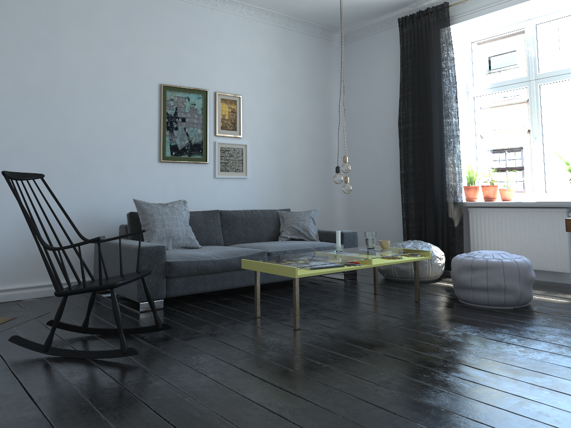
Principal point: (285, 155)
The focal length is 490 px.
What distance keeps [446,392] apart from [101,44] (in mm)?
4179

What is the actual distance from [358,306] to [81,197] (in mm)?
2667

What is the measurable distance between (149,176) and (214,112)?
3.48ft

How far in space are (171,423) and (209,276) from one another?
85.9 inches

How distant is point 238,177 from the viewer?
18.3ft

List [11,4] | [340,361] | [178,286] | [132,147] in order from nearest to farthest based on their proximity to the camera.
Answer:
1. [340,361]
2. [178,286]
3. [11,4]
4. [132,147]

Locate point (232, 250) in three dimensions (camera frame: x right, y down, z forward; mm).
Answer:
(-464, 828, 4279)

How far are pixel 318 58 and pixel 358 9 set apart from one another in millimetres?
889

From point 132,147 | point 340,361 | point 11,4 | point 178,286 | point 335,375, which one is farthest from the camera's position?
point 132,147

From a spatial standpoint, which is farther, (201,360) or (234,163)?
(234,163)

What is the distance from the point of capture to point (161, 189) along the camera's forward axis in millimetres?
5015

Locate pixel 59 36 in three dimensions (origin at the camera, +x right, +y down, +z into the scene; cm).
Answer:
(-207, -109, 451)

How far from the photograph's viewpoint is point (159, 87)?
16.7 feet

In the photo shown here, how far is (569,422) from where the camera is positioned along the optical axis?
1.79m

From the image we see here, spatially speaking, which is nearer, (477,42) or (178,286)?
(178,286)

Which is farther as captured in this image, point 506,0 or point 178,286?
point 506,0

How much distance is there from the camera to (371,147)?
6425 millimetres

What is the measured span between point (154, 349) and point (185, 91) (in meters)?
3.11

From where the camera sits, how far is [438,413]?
1875 millimetres

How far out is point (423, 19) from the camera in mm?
5698

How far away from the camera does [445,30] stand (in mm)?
5460

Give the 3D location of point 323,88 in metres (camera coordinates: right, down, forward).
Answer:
(0.51, -0.90, 6.58)

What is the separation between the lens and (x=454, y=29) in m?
5.66
